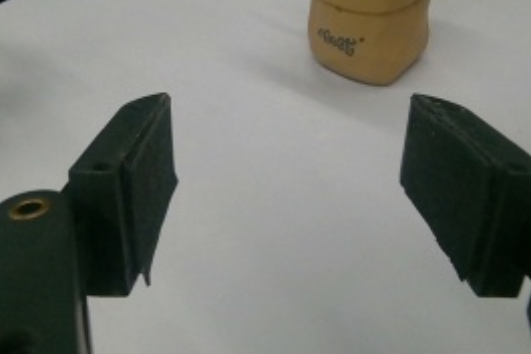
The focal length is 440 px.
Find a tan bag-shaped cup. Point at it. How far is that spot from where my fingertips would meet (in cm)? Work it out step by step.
Where the fingertips would meet: at (289, 142), depth ≈ 11.2 cm
Tan bag-shaped cup: at (369, 29), depth ≈ 27.4 cm
Forward = object depth − fingertip depth = 27.4 − 11.2 = 16.2 cm
Right of the fingertips ≈ 6.3 cm
Down from the fingertips ≈ -6.1 cm
Distance = √(forward² + right² + down²) = √(16.2² + 6.3² + (-6.1)²) = 18.4 cm
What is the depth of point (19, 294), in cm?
5.2
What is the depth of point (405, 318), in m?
0.193
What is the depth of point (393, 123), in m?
0.279
